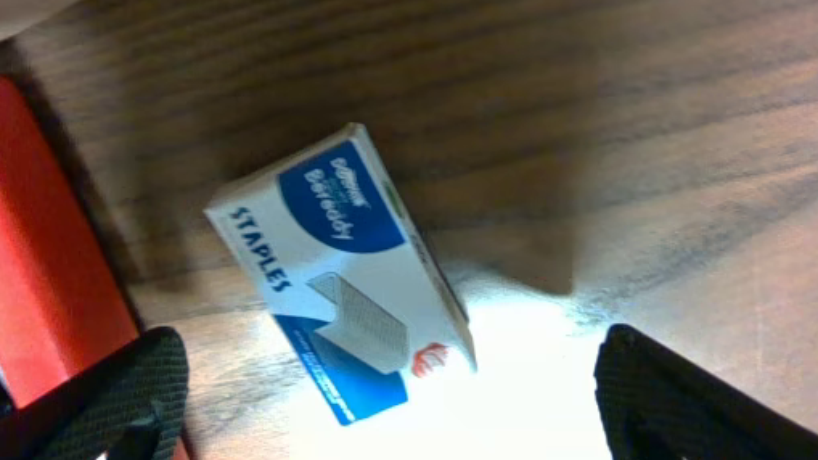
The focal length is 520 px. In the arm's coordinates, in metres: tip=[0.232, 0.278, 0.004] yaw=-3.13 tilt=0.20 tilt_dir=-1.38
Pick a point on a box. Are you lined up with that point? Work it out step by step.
Box: at (312, 222)
Spot straight below the gripper: (386, 365)
Gap right in the picture ≈ -0.013 m
Gap up in the picture ≈ 0.027 m
Picture right, in the arm's axes = (cos(yaw), sin(yaw)) = (cos(-3.13), sin(-3.13)) = (-1.000, -0.012)
Picture up, in the arm's axes = (-sin(yaw), cos(yaw)) = (0.012, -1.000)
Move = gap right × picture right + gap up × picture up = -0.013 × (-1.000, -0.012) + 0.027 × (0.012, -1.000) = (0.013, -0.027) m
Target = tip + move = (0.232, 0.278) + (0.013, -0.027) = (0.245, 0.251) m
Length of the move = √(0.013² + (-0.027)²) = 0.030 m
Lined up (within 0.02 m)? 0.030 ≥ 0.02, so no
